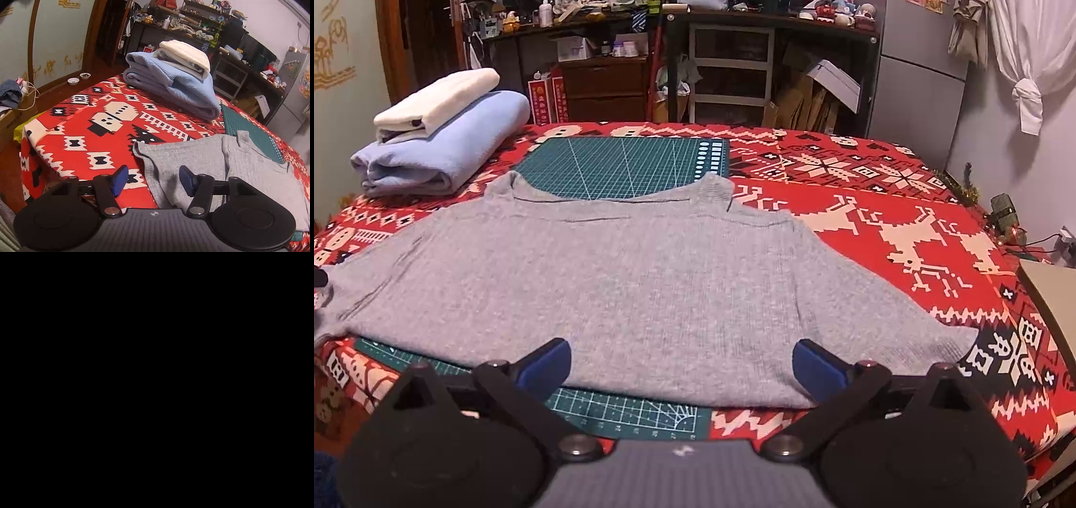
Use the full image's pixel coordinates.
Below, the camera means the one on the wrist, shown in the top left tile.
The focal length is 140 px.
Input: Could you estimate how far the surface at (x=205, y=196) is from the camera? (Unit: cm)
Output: 7.2 cm
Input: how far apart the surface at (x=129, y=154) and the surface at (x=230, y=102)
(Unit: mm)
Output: 2034 mm
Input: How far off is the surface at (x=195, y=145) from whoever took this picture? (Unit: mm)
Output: 249 mm
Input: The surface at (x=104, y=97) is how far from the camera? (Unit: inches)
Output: 10.8 in
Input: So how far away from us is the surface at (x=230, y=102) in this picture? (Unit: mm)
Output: 1821 mm
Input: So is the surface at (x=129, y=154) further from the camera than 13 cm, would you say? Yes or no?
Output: yes
